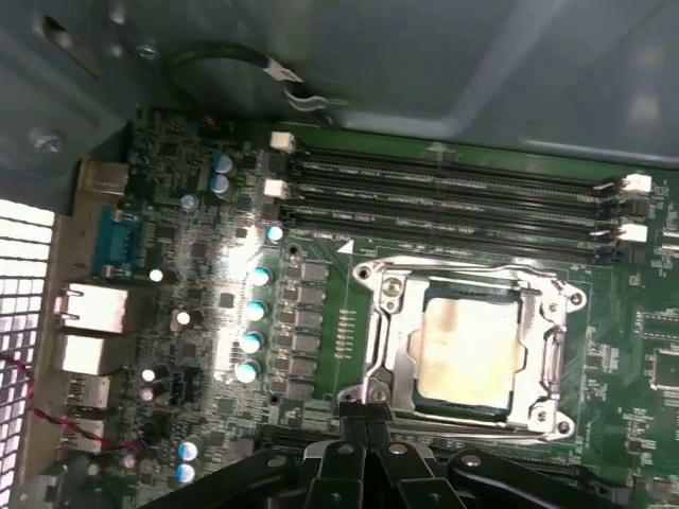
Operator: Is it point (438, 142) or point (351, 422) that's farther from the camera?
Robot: Point (438, 142)
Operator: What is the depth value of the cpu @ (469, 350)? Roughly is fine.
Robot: 179 millimetres
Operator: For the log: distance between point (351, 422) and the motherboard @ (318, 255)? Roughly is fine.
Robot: 77 millimetres
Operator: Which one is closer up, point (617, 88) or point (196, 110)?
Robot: Point (617, 88)
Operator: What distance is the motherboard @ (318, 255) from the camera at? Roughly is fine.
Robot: 190 millimetres
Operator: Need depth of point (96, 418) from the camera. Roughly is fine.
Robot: 173 millimetres
